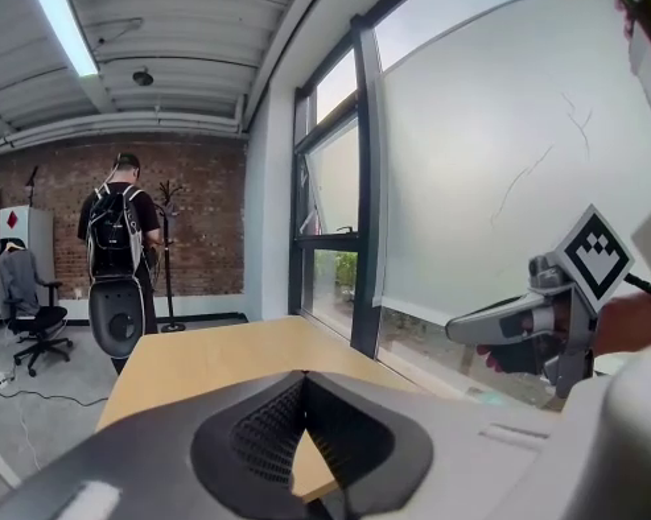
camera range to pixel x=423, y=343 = 85 cm.
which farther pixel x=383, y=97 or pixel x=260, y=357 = Pixel x=383, y=97.
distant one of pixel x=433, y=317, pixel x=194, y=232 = Pixel x=194, y=232.
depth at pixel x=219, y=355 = 46 cm.
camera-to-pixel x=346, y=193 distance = 137 cm.
